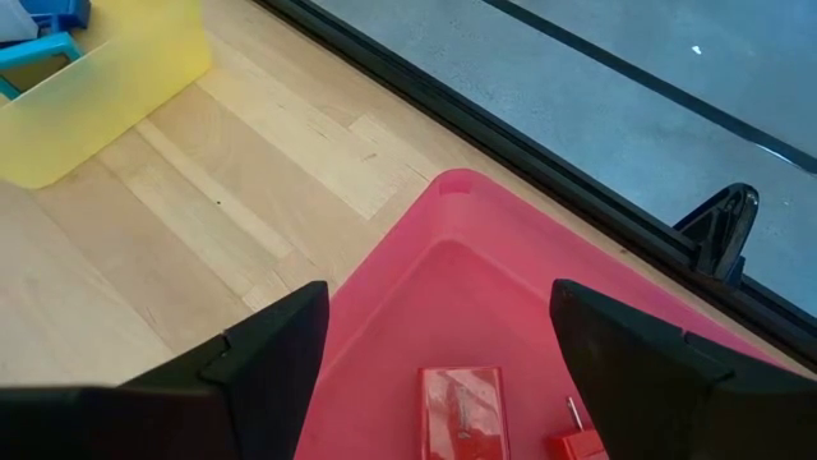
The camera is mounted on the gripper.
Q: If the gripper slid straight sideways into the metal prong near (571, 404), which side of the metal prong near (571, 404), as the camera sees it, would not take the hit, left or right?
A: right
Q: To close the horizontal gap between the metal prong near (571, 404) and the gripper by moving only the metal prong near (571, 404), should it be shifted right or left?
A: left
